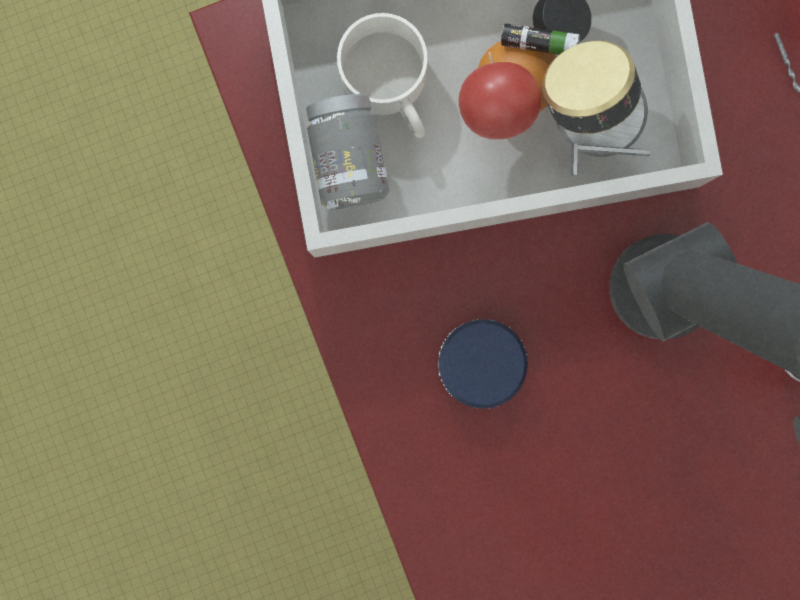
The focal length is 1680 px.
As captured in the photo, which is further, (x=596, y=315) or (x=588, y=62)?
(x=596, y=315)

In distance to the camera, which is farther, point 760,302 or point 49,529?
point 49,529

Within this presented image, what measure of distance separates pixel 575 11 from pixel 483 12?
4.16 inches

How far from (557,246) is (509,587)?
0.333 meters

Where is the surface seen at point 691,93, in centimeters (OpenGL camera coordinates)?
(26.4, 18.7, -152.1)

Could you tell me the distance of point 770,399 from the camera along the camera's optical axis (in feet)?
5.347

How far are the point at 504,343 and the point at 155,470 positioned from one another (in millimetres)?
1064

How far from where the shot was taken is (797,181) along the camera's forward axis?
5.366 ft

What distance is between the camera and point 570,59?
1520mm

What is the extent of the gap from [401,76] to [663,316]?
0.368 m

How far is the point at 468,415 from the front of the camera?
162.9cm

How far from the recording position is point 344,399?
5.347 feet

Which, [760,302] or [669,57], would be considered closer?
[760,302]

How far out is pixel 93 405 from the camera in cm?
253.1

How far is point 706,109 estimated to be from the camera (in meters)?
1.517

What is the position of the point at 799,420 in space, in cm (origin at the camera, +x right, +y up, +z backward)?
(25.9, -7.8, -109.1)

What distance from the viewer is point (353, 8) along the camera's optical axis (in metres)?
1.637
